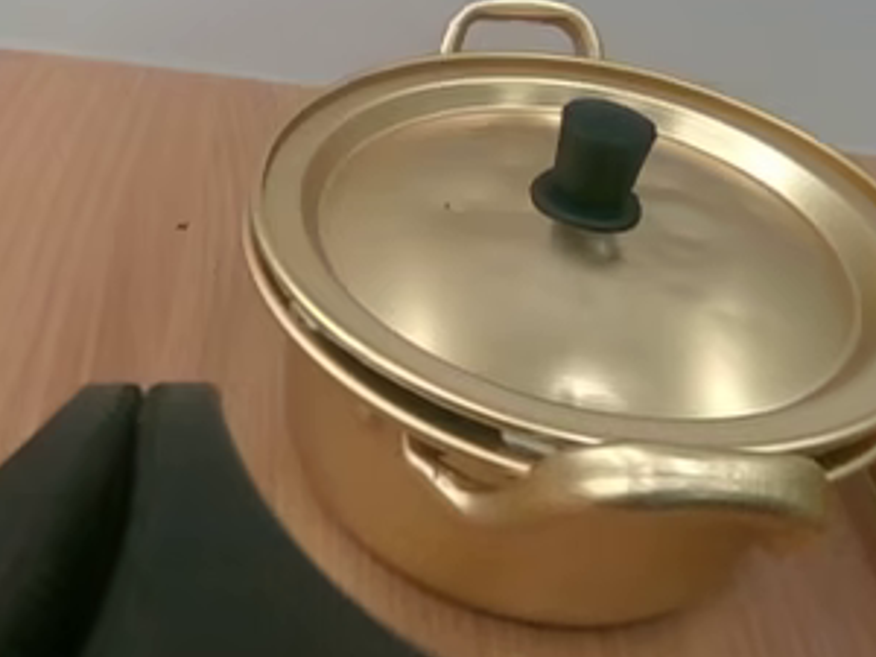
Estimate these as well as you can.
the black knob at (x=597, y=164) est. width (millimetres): 21
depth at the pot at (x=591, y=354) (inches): 10
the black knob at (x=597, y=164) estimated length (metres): 0.03
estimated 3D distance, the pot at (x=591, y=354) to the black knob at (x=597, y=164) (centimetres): 5
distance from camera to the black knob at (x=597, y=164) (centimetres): 27
